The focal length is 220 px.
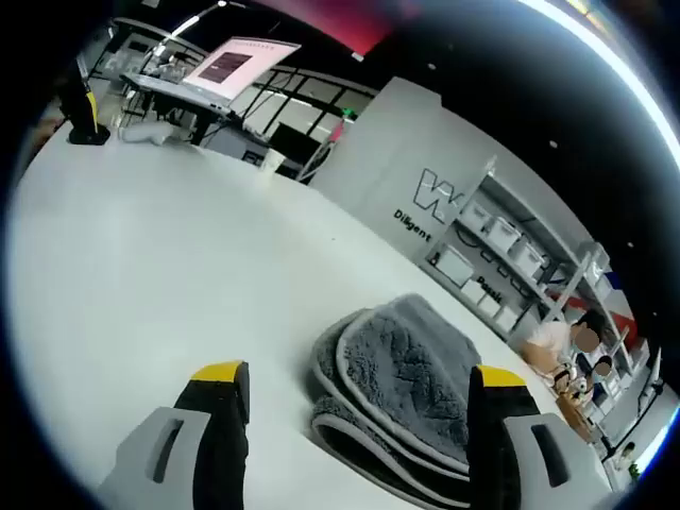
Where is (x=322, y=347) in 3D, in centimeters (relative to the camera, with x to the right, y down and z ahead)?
(-2.1, 5.9, 14.8)

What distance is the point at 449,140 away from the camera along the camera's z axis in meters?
2.38

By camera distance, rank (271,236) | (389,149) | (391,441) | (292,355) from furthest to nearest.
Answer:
(389,149) > (271,236) > (292,355) > (391,441)

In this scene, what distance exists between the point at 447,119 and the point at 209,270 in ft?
10.40

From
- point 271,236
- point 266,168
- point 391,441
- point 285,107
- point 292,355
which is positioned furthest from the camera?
point 285,107

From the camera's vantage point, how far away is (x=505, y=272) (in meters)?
2.38

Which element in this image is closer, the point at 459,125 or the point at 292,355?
the point at 292,355

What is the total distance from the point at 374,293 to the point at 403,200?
8.239 feet

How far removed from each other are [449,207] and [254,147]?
2314 mm

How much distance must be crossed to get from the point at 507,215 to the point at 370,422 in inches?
114.26

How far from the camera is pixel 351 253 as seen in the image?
505mm

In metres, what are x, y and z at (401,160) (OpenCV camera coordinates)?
(0.603, -1.283, 2.581)

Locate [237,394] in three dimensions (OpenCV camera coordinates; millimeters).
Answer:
(-47, 53, 71)

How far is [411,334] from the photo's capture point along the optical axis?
182 millimetres

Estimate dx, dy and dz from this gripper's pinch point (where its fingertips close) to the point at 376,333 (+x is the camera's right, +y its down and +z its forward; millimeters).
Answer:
(8, 1, 46)

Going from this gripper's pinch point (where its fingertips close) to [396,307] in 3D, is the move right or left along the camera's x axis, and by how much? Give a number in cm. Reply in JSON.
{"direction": "right", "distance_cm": 4.9}

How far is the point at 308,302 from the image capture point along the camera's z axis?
235 mm

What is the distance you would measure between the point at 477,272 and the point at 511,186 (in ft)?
4.00

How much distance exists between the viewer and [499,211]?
2.26m

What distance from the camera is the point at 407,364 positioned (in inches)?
6.38

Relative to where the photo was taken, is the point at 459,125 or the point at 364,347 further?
the point at 459,125

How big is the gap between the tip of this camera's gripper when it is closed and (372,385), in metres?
0.03

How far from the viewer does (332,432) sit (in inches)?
4.09

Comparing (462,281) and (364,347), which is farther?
(462,281)

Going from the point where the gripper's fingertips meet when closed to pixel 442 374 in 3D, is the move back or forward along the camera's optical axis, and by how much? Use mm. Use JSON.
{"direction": "forward", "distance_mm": 29}

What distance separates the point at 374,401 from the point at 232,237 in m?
0.23

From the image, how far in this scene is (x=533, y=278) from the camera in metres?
2.27
